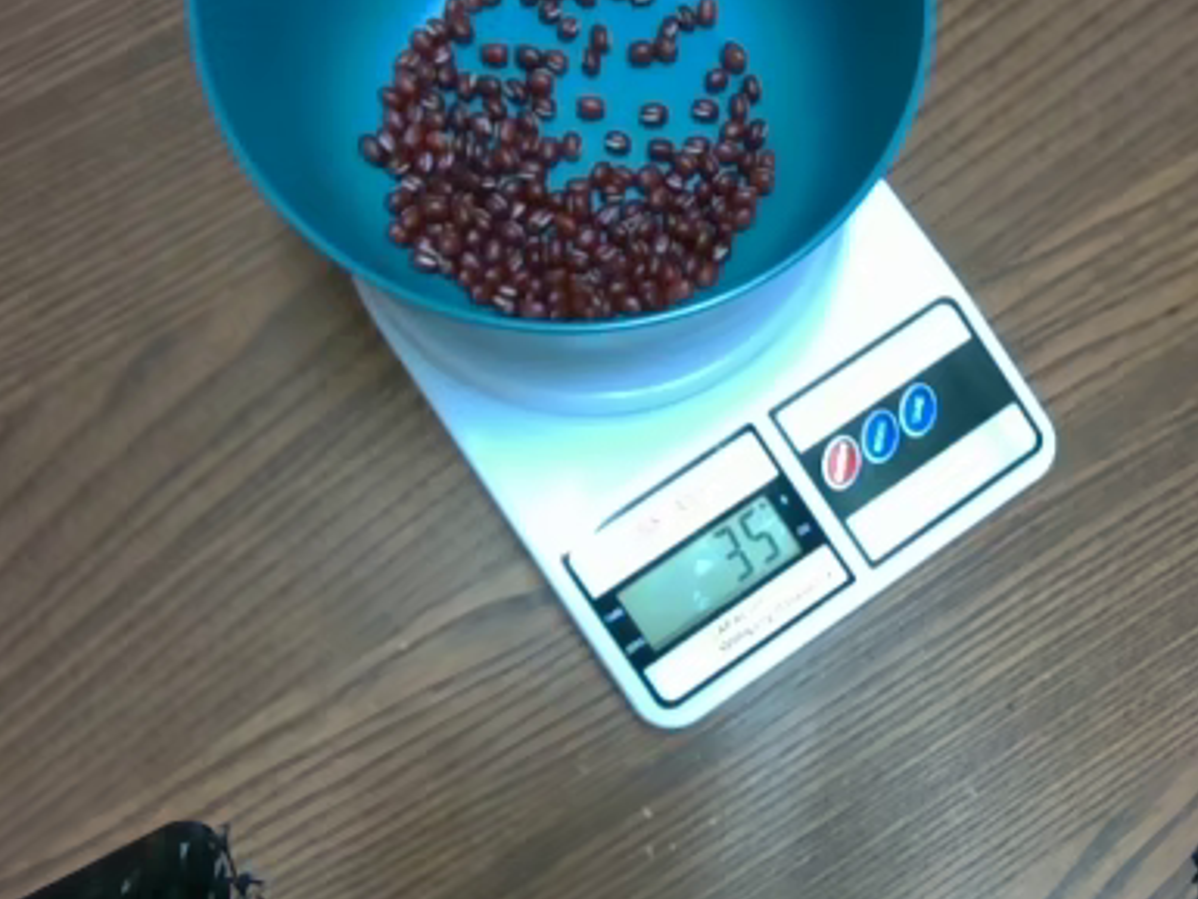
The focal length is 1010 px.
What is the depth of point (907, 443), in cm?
30.2
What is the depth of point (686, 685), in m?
0.288
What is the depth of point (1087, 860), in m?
0.305
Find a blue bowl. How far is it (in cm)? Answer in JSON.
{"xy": [300, 23], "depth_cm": 25.2}
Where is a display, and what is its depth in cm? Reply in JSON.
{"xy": [742, 552], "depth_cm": 29.3}
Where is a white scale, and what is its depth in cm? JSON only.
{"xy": [735, 458], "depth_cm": 29.4}
